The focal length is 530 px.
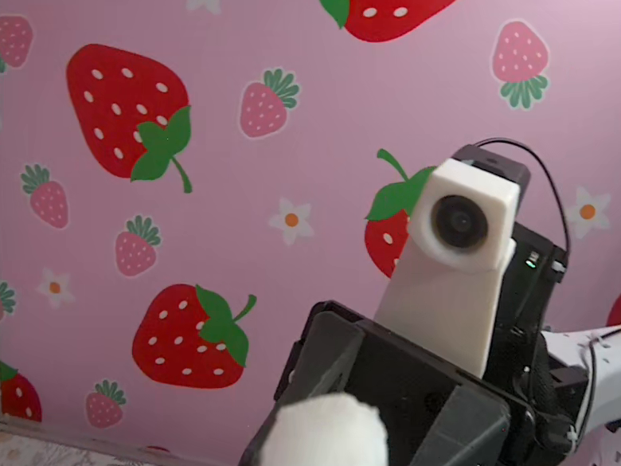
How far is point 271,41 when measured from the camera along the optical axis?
2.113 ft

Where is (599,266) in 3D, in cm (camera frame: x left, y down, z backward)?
(-36.1, 3.9, -65.0)

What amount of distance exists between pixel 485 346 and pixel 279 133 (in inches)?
19.25

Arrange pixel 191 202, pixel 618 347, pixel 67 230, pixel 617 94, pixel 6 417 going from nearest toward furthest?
pixel 618 347 → pixel 617 94 → pixel 191 202 → pixel 67 230 → pixel 6 417

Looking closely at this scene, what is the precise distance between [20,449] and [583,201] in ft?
2.716

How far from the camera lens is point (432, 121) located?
636 millimetres

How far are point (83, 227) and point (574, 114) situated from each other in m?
0.663

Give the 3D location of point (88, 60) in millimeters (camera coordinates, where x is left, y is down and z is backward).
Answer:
(287, -212, -699)

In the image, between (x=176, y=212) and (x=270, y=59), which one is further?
(x=176, y=212)

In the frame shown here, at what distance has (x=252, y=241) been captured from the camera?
0.732 metres

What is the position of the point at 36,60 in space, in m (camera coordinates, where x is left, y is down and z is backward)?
(0.360, -0.215, -0.713)

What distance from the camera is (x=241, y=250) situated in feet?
2.426

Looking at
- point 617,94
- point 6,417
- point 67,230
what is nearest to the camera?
point 617,94

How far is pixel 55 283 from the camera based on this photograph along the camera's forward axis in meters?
0.816

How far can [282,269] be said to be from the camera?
73.5cm

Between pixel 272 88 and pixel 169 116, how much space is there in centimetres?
14.3

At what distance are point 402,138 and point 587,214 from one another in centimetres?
24.3

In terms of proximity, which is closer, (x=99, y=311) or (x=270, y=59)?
(x=270, y=59)

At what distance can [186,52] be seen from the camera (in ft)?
2.197

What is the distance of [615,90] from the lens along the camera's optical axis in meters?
0.586

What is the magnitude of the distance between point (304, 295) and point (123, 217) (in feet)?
0.889

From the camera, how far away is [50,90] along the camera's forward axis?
723 mm

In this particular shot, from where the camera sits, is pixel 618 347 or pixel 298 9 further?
pixel 298 9
